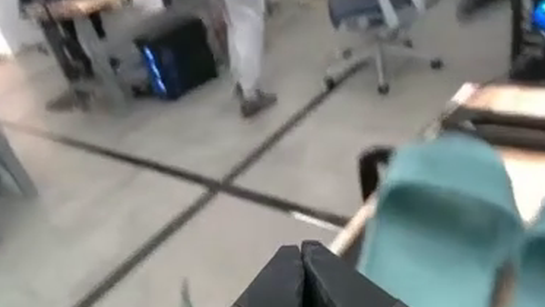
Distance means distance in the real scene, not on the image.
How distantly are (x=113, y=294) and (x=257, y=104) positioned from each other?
5.257 feet

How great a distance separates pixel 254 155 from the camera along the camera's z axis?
262.2cm

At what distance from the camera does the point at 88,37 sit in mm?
3245

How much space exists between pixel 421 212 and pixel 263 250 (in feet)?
5.32

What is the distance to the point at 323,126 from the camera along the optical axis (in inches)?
106.83

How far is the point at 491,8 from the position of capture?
1.261ft

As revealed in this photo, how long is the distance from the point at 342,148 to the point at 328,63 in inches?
45.53

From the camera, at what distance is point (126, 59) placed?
3.66 meters

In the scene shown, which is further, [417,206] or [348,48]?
[348,48]

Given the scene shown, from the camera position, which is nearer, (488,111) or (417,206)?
(417,206)

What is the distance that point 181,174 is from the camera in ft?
8.65

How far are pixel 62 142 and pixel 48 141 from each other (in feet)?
0.54

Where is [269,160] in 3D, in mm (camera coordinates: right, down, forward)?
(-18, 37, 2541)

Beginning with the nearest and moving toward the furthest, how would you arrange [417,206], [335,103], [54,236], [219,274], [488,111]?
1. [417,206]
2. [488,111]
3. [219,274]
4. [54,236]
5. [335,103]

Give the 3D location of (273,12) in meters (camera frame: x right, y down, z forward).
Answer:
(0.010, -1.411, 4.849)

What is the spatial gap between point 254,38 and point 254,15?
134 millimetres

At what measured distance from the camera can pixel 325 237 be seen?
6.331 feet

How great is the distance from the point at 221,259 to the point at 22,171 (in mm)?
1600

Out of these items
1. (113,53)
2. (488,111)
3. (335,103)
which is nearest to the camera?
(488,111)

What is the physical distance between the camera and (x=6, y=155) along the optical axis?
272.0 cm

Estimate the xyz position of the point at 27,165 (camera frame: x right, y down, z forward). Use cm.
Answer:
(-172.1, 8.6, 323.6)

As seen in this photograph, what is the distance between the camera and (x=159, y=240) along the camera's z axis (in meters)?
2.16

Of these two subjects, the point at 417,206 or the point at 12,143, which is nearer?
the point at 417,206
